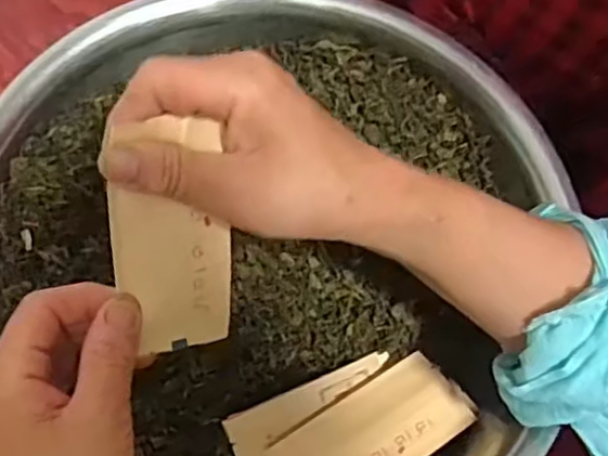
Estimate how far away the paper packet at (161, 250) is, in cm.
32.4
